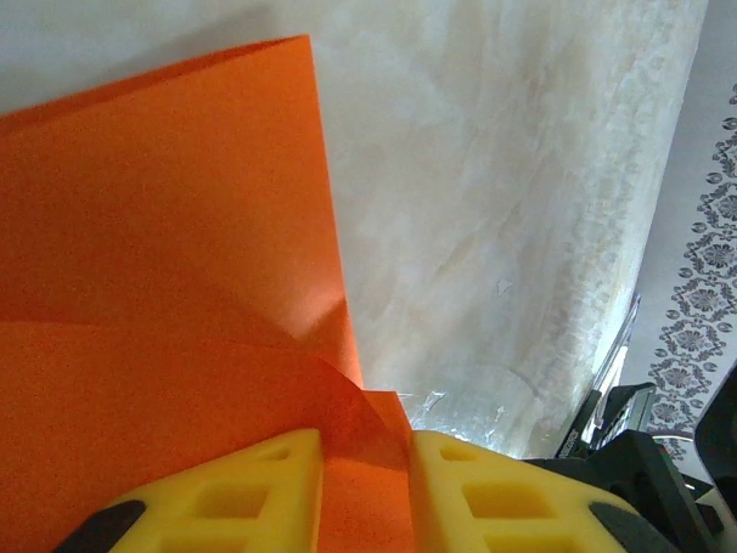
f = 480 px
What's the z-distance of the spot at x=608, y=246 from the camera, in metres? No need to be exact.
0.34 m

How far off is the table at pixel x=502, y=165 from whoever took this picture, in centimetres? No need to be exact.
15 cm

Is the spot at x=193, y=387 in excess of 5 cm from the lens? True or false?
true

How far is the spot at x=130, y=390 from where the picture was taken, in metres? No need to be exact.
0.06 m

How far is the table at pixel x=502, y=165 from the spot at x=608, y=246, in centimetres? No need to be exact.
24 cm

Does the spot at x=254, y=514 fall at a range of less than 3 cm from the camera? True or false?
false

